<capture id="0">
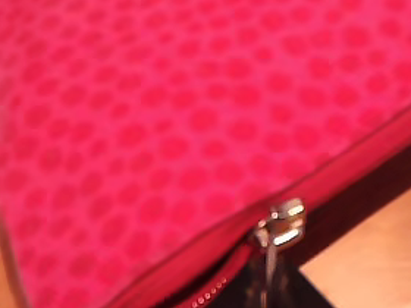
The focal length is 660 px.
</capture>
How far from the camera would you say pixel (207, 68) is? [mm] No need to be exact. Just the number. 154
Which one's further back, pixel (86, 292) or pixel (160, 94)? pixel (160, 94)
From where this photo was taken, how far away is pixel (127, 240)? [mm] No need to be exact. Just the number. 135
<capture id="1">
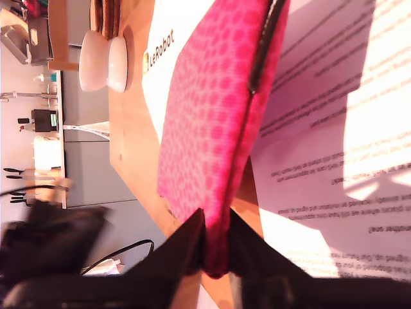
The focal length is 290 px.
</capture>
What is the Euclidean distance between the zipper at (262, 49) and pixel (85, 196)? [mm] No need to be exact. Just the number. 2737
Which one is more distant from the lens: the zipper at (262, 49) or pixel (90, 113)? pixel (90, 113)
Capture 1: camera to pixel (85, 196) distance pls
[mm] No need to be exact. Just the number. 2578
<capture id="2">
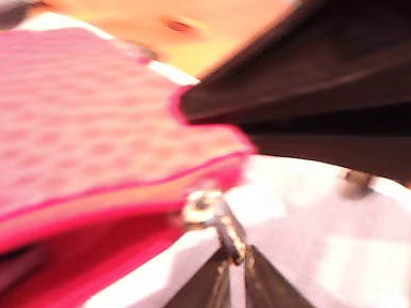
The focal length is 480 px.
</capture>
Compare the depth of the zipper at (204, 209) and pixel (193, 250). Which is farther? pixel (193, 250)
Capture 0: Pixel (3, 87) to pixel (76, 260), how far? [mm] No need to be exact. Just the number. 58
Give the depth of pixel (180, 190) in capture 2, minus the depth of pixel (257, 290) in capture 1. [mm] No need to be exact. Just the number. 28
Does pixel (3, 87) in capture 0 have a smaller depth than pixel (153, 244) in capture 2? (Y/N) N.
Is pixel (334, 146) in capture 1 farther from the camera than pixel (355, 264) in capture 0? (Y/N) N.
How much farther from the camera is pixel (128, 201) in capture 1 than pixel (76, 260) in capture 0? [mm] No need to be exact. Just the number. 2607
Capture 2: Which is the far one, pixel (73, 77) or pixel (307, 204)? pixel (307, 204)
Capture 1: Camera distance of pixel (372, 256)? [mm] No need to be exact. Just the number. 135
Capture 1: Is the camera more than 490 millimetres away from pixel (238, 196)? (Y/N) N.
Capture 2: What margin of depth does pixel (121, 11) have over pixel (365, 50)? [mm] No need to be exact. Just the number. 270
